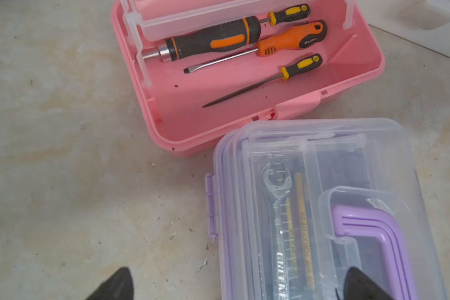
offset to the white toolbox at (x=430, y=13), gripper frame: 264 millimeters right, 91 millimeters up, 281 millimeters forward
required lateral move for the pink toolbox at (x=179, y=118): left
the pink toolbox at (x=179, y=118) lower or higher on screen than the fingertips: higher
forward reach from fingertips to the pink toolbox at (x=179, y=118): 193 millimeters
